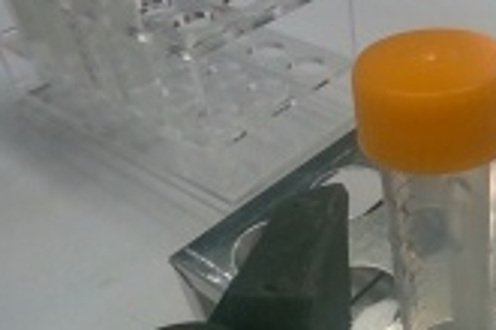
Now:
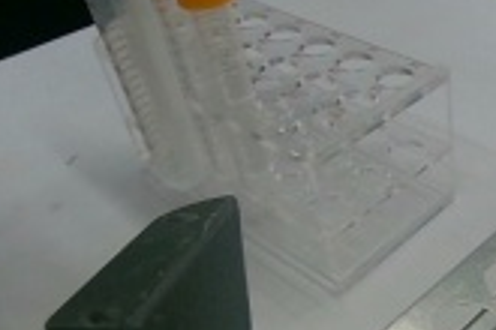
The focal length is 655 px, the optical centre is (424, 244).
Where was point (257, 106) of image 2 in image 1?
[134, 3]
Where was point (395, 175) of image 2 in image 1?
[294, 89]
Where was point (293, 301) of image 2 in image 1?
[182, 224]
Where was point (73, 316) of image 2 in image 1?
on the gripper
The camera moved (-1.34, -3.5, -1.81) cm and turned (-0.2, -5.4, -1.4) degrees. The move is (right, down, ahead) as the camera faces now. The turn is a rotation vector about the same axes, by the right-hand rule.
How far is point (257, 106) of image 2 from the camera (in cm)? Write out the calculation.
Match in image 1: (134, 3)
Lens distortion: small
Without the rotation = (134, 3) rotated by (0.2, 5.4, 1.4) degrees = (210, 3)
Shift in y = 3 - 106 = -103 px
Pixels from centre = 3 - 244 = -241 px
Depth = (focal length × move down - pixels from centre × move ahead) / shift = (655 × (-3.5) - (-241) × (-1.81)) / (-103) = (-2292.5 - 436.21) / (-103) = -2728.71 / (-103) = 26.5 cm
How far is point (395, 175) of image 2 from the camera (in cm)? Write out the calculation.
Match in image 1: (294, 89)
Lens distortion: small
Without the rotation = (294, 89) rotated by (0.2, 5.4, 1.4) degrees = (361, 86)
Shift in y = 86 - 175 = -89 px
Pixels from centre = 86 - 244 = -158 px
Depth = (focal length × move down - pixels from centre × move ahead) / shift = (655 × (-3.5) - (-158) × (-1.81)) / (-89) = (-2292.5 - 285.98) / (-89) = -2578.48 / (-89) = 29.0 cm
